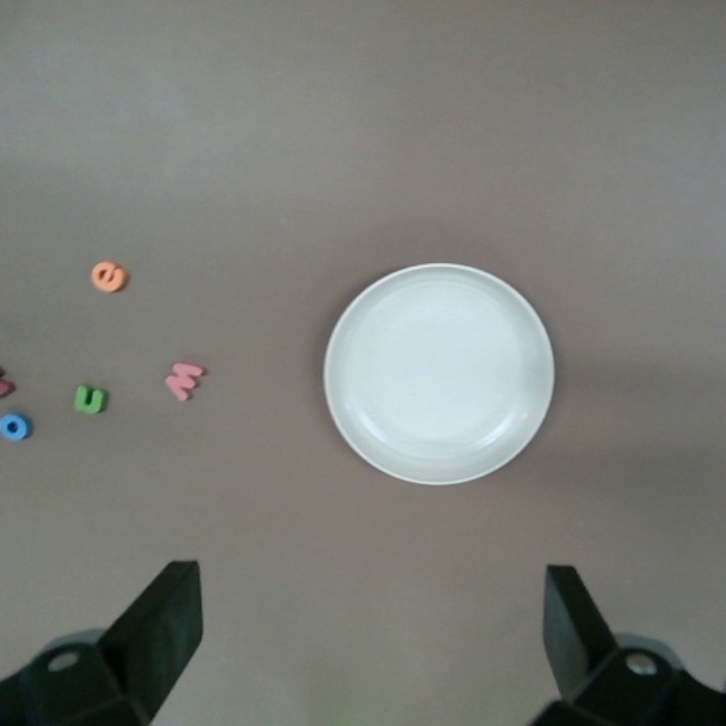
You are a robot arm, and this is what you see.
the beige plate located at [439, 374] approach depth from the jaw tips (m): 0.368
the beige plate side-to-side offset relative to the gripper (m; use signs: + is right): 0.035
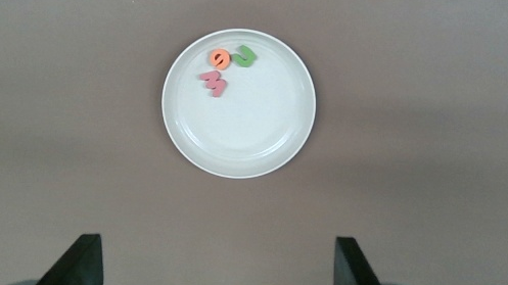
the beige plate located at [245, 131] approach depth from the jaw tips (m): 0.376
the beige plate side-to-side offset relative to the gripper (m; use signs: + is right): 0.011
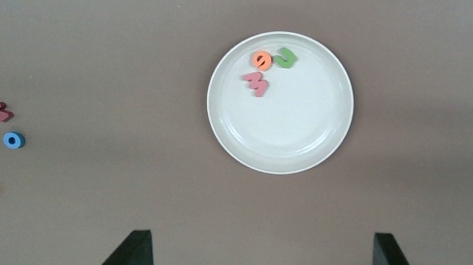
the beige plate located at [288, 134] approach depth from the jaw tips (m): 0.377
the beige plate side-to-side offset relative to the gripper (m; positive means right): 0.012
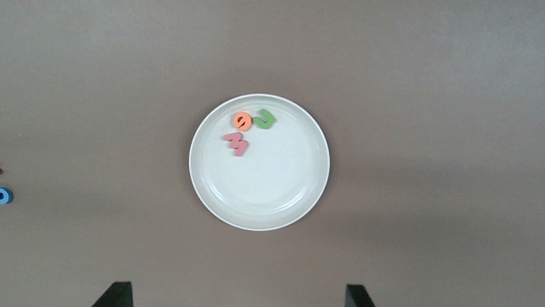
the beige plate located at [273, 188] approach depth from the jaw tips (m): 0.376
the beige plate side-to-side offset relative to the gripper (m; count right as positive): 0.025
